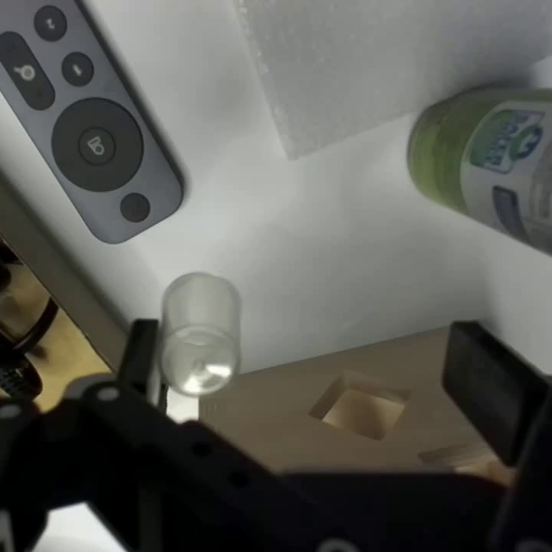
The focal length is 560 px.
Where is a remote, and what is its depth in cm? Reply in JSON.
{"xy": [34, 39], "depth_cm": 22.5}
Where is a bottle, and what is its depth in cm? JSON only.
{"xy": [549, 162], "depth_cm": 14.9}
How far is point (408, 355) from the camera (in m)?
0.26
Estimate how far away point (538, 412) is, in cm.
11.6
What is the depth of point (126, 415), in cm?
10.8
